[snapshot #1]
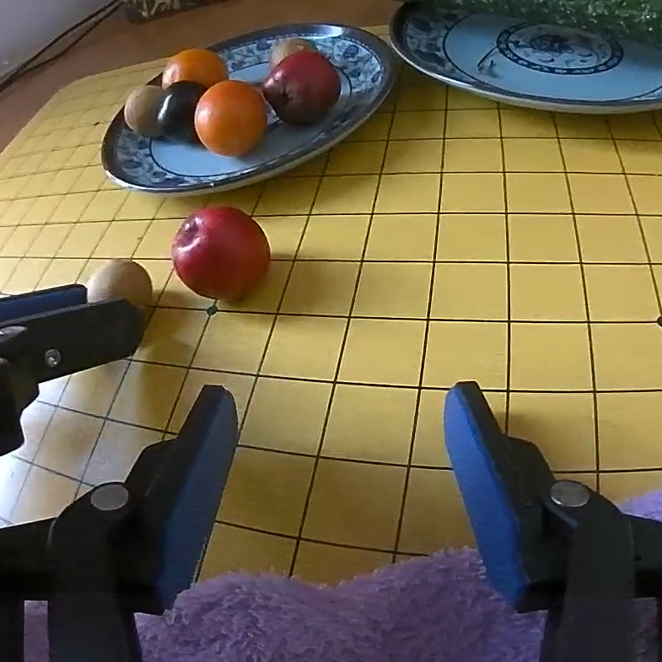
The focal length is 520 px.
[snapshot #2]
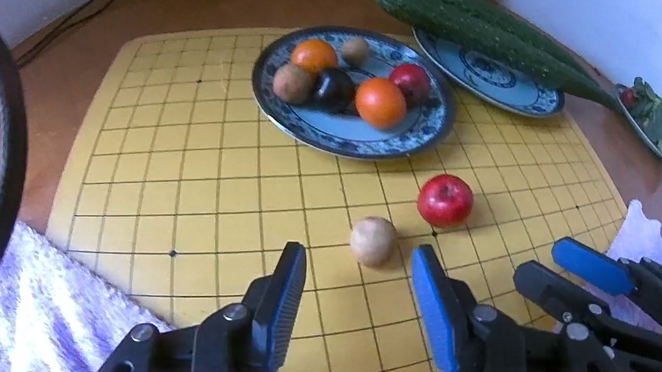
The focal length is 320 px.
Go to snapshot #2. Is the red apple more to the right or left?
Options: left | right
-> right
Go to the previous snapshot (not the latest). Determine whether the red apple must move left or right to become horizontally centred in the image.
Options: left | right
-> right
